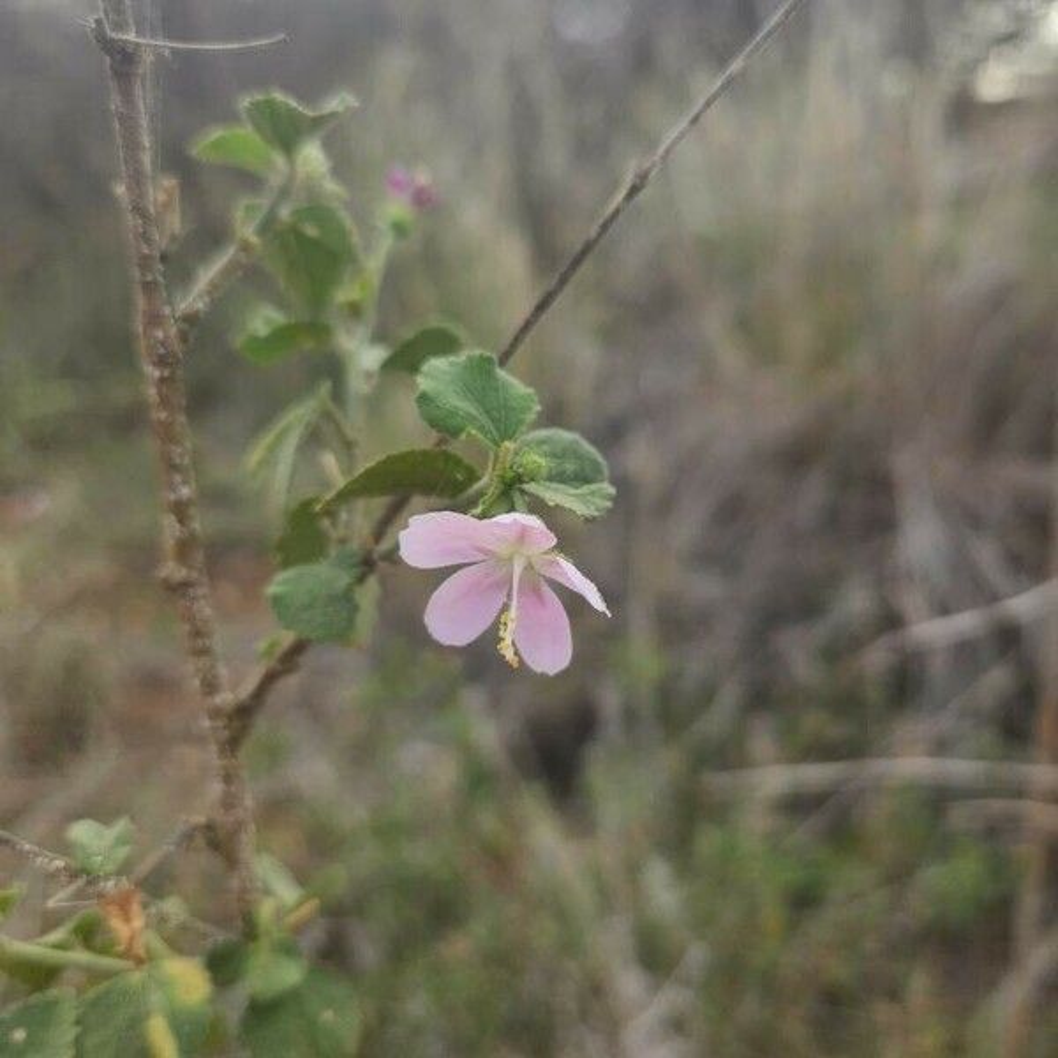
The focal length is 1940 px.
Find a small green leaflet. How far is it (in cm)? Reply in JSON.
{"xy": [408, 476], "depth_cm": 32.1}
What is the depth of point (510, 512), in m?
0.315
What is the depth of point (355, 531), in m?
0.361
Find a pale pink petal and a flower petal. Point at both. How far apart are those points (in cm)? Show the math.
Pale pink petal: at (542, 626), depth ≈ 35.9 cm
Flower petal: at (445, 540), depth ≈ 33.2 cm
Offset in the image plane ≈ 2.3 cm
Depth offset = 35.9 - 33.2 = 2.7 cm
Straight-line distance = sqrt(offset in the image plane^2 + depth offset^2) = sqrt(2.3^2 + 2.7^2) = 3.5 cm
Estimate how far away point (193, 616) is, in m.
0.345
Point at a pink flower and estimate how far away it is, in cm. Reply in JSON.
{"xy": [498, 584], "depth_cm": 36.0}
